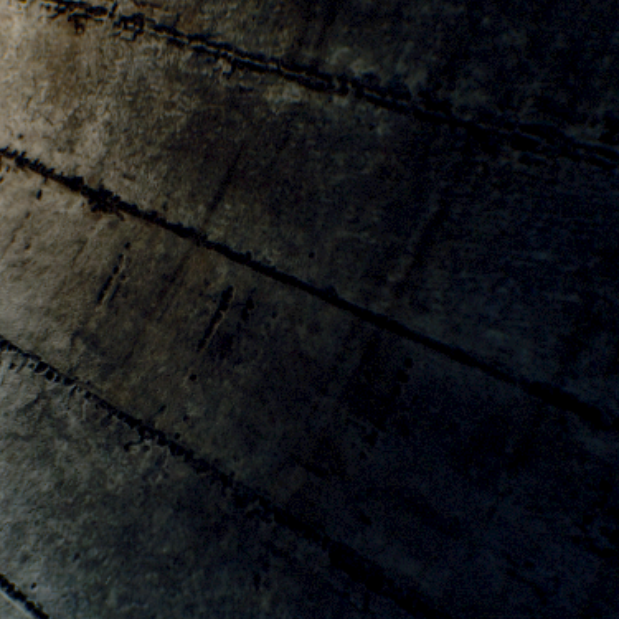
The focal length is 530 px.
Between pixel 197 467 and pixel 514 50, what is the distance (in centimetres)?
78

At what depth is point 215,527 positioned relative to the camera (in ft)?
2.54

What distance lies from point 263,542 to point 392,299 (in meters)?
0.42

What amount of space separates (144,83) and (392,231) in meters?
0.57

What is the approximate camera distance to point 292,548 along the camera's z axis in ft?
2.46

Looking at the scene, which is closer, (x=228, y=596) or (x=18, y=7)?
(x=228, y=596)

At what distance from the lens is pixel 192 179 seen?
968mm

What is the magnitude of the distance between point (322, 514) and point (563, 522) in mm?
316

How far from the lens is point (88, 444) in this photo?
85 centimetres

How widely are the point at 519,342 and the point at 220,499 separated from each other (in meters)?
0.50

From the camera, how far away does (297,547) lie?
2.46 ft

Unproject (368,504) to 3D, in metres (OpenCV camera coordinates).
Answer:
(0.08, 0.29, 0.76)

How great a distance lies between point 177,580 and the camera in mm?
751

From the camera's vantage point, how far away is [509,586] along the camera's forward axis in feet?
2.31

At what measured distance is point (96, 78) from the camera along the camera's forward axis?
3.49 ft

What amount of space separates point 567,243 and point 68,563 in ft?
2.94

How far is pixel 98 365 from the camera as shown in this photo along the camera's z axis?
0.90 metres

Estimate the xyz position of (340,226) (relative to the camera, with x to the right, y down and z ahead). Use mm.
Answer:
(45, -130, 887)

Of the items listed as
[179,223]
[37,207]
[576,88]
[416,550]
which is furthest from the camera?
[37,207]

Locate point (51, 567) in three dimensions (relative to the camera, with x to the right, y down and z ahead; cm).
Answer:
(-42, 42, 78)

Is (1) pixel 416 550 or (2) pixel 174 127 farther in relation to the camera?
(2) pixel 174 127

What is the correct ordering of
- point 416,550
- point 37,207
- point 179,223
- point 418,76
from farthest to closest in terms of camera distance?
point 37,207 > point 179,223 > point 418,76 > point 416,550

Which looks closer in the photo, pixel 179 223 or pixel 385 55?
pixel 385 55
